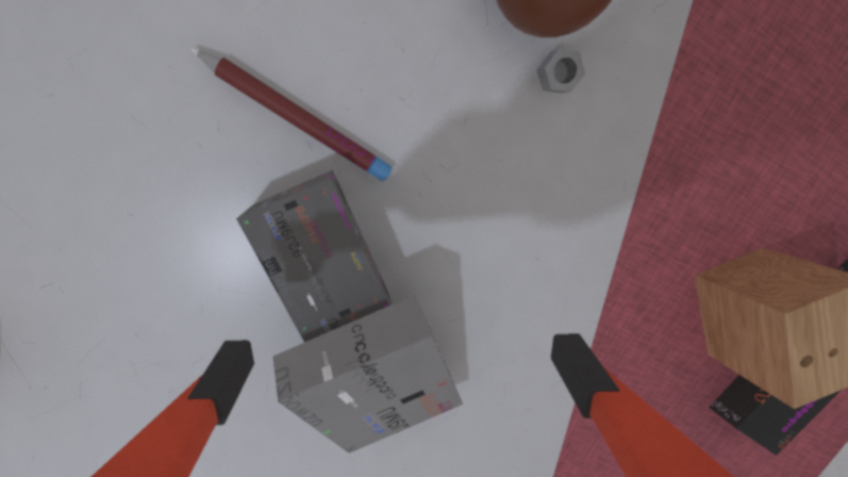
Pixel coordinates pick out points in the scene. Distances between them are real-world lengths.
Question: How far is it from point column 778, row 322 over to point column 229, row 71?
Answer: 305mm.

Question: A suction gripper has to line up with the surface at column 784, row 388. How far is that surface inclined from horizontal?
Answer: 90 degrees.

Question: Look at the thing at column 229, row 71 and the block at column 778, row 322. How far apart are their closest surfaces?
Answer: 208mm.

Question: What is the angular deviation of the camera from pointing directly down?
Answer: 18 degrees.

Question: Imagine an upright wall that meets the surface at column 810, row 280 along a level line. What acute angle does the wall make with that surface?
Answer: 0 degrees.

